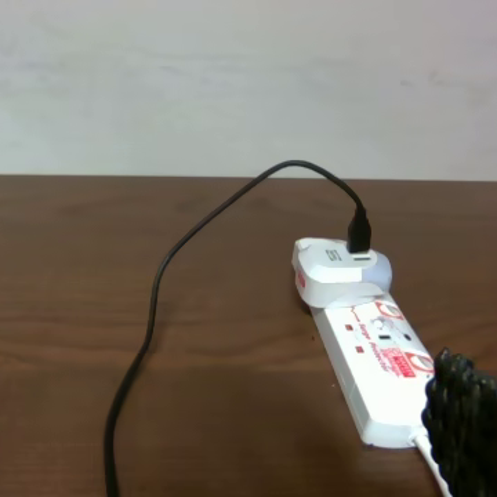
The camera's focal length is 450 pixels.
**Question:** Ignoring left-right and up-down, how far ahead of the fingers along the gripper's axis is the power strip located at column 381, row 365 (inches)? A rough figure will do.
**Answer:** Roughly 7 inches ahead of the tips.

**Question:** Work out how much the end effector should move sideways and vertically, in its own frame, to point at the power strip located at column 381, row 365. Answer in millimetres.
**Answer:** The in-plane displacement from the gripper axis to the power strip located at column 381, row 365 amounts to 122 millimetres right and 124 millimetres down.

